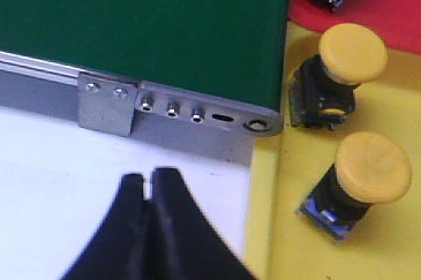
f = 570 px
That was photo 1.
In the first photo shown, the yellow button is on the right.
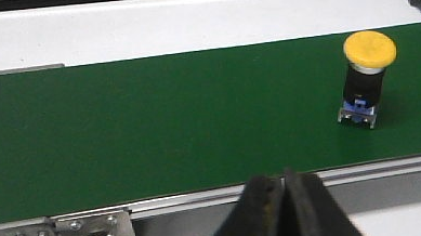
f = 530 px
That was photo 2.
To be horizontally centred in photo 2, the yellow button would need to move left.
